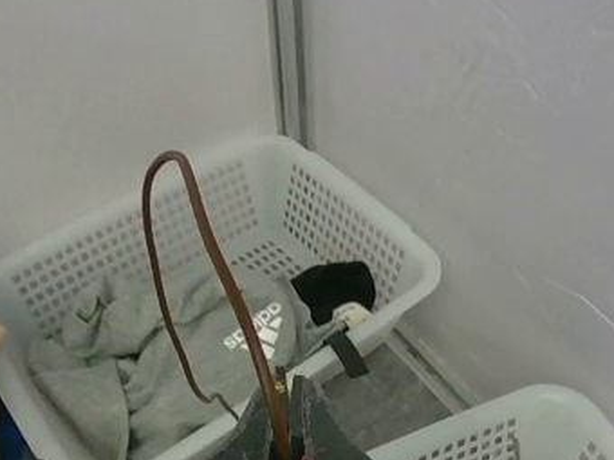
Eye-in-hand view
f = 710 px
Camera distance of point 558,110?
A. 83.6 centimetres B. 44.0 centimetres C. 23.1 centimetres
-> B. 44.0 centimetres
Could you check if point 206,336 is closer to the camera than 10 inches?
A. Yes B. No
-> B. No
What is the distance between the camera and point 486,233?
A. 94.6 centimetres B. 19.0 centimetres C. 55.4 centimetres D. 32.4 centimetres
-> C. 55.4 centimetres
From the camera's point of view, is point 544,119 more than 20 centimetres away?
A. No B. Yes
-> B. Yes
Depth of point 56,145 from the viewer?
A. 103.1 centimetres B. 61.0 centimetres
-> B. 61.0 centimetres
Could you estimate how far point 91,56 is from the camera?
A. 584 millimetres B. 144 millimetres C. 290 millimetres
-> A. 584 millimetres
